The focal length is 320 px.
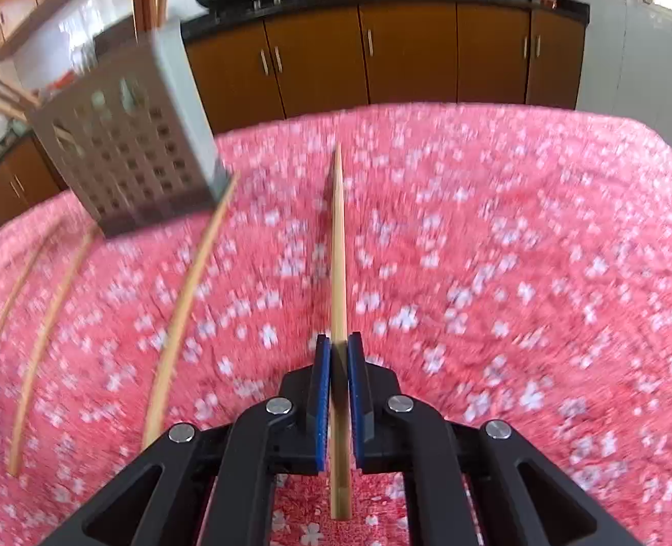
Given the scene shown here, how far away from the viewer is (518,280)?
5.85 inches

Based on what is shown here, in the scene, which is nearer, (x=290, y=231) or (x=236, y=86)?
(x=290, y=231)

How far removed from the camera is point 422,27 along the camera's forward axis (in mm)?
974

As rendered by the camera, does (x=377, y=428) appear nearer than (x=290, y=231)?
Yes

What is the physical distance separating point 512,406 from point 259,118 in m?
1.449

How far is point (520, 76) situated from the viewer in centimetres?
110.1

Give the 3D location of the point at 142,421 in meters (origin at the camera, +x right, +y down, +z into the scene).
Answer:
(-0.098, 0.076, 0.125)

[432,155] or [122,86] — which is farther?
[432,155]

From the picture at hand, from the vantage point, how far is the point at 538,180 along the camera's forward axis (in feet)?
0.676

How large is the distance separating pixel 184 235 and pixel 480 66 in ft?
4.830

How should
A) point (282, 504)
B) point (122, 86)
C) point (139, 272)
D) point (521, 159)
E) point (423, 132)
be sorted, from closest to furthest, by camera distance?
1. point (282, 504)
2. point (122, 86)
3. point (139, 272)
4. point (521, 159)
5. point (423, 132)

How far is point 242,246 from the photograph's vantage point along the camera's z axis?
0.196 meters

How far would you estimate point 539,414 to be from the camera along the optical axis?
103 millimetres

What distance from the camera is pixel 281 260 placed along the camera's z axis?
0.184 m

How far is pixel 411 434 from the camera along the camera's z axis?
2.53 inches

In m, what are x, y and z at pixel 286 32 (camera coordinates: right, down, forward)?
(-0.200, -0.956, 0.982)

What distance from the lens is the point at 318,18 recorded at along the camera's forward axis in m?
0.943

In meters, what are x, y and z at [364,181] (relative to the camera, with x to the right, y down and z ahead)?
(0.021, -0.068, 0.225)

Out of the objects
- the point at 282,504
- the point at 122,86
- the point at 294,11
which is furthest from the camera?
the point at 294,11

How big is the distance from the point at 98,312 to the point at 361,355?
190mm

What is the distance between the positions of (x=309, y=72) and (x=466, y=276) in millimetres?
1298

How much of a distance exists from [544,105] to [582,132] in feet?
4.651

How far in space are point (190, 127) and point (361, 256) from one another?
0.479 feet
